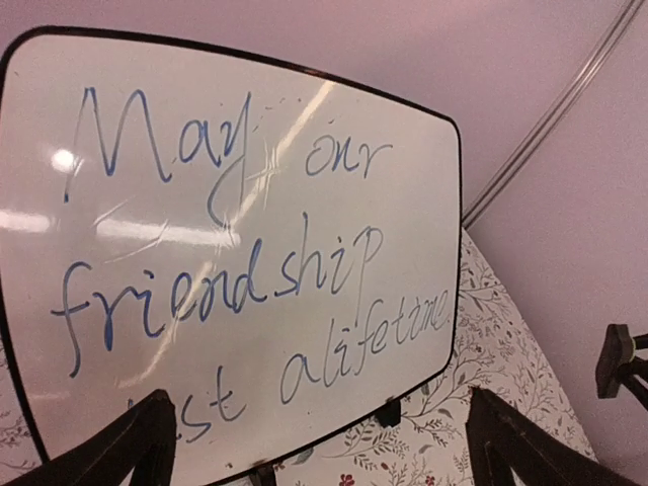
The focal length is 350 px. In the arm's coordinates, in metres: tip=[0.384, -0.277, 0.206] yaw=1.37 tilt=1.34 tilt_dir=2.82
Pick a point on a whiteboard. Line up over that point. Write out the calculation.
Whiteboard: at (230, 233)
Where the gripper would land: (206, 477)
Offset right in the image ≈ -0.035 m (as if seen from straight overhead; perspective puts the point's pixel right of the landing spot)
Offset up in the image ≈ 0.117 m
Image right, in the arm's axes = (cos(yaw), sin(yaw)) = (cos(1.37), sin(1.37)) = (0.199, 0.980)
Image up, in the arm's axes = (-sin(yaw), cos(yaw)) = (-0.980, 0.199)
Move = offset right × image right + offset up × image up = -0.035 × (0.199, 0.980) + 0.117 × (-0.980, 0.199) = (-0.122, -0.011) m
Goal = tip + move = (0.384, -0.277) + (-0.122, -0.011) = (0.262, -0.288) m
Distance to move = √((-0.122)² + (-0.011)²) = 0.122 m
Lined up before moving (within 0.02 m)? 0.122 ≥ 0.02, so no
